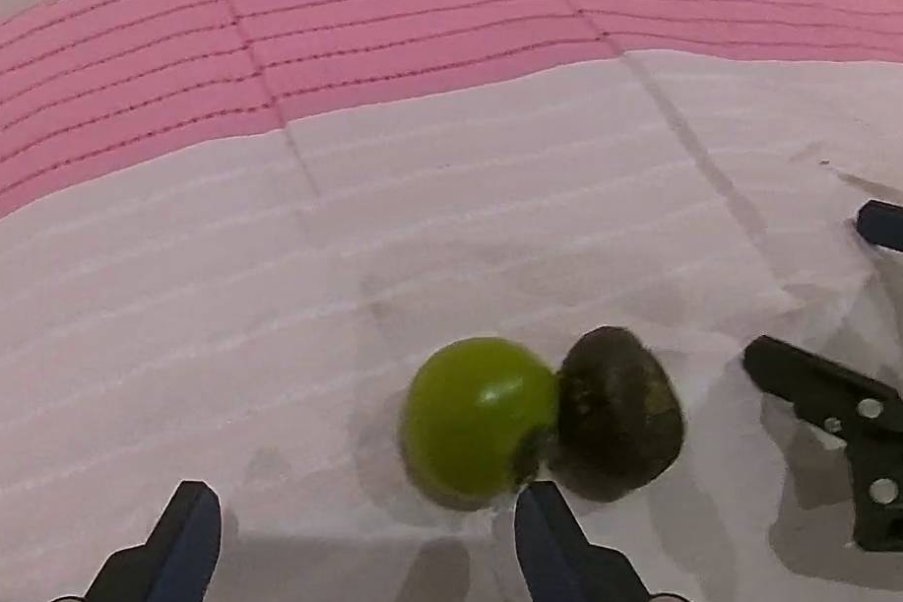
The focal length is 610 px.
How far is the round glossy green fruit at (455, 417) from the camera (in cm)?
13.4
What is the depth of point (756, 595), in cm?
13.3
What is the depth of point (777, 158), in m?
0.20
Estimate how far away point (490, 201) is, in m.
0.19
